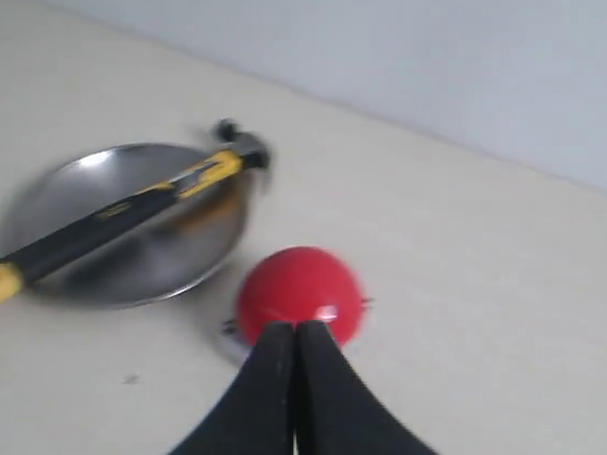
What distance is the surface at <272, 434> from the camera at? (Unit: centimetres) ~7.5 centimetres
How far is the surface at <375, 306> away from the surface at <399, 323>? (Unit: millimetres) ~24 millimetres
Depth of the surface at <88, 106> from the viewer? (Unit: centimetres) ~61.5 centimetres
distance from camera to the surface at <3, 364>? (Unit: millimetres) ~379 millimetres
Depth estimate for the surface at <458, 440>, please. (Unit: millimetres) ~365 millimetres
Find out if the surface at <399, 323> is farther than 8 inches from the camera yes
